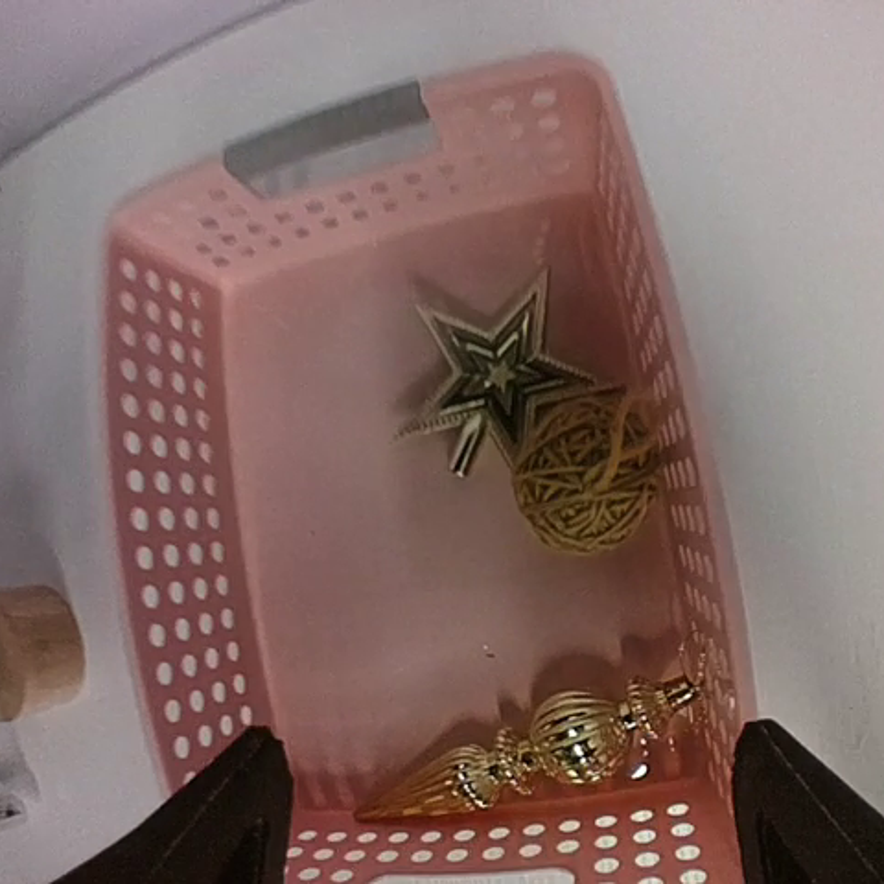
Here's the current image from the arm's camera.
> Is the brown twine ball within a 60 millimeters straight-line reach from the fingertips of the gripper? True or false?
False.
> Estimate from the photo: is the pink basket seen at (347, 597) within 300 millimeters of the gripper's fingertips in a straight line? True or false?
True.
